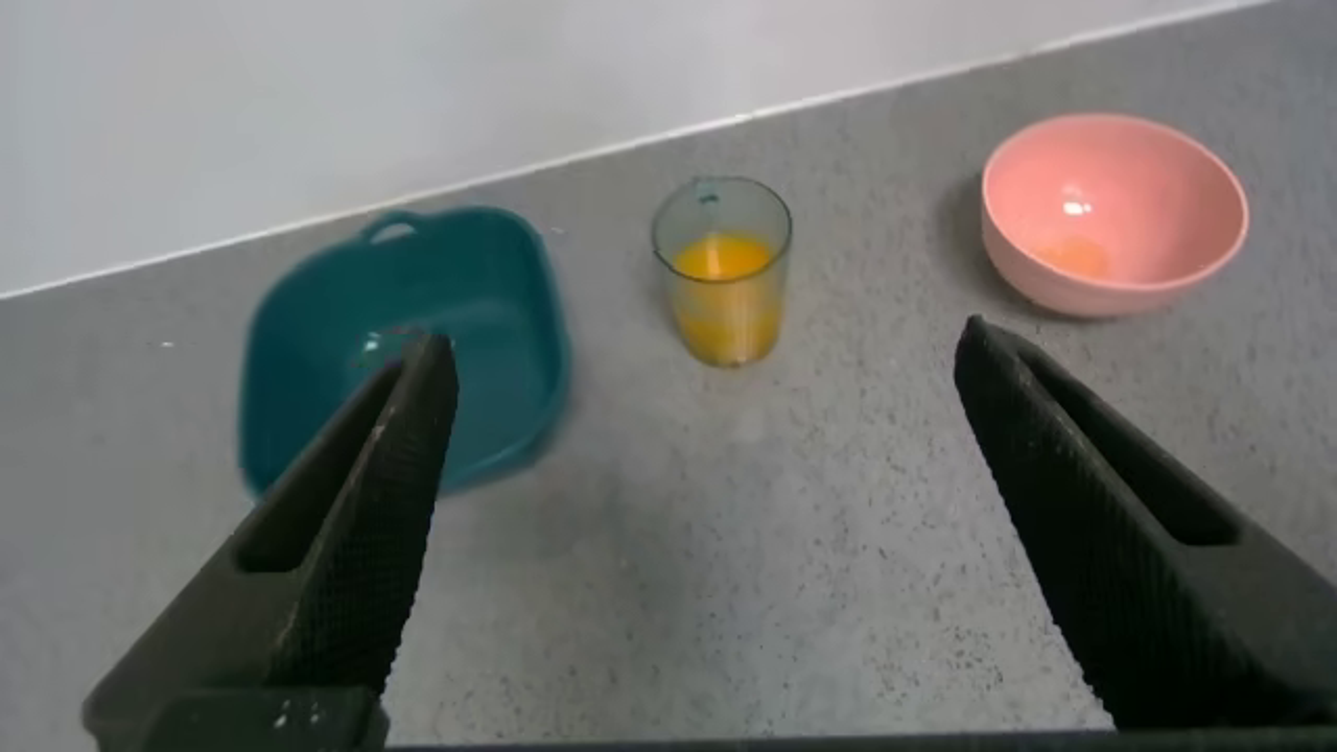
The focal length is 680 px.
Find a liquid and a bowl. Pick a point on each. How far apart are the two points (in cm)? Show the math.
Liquid: at (725, 312), depth ≈ 40.8 cm
Bowl: at (1116, 207), depth ≈ 46.2 cm
Difference across the image ≈ 28.7 cm
Depth difference = 46.2 − 40.8 = 5.4 cm
Total distance = √(difference across the image² + depth difference²) = √(28.7² + 5.4²) = 29.2 cm
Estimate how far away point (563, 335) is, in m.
0.415
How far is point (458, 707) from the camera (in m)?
0.390
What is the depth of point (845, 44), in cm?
56.5
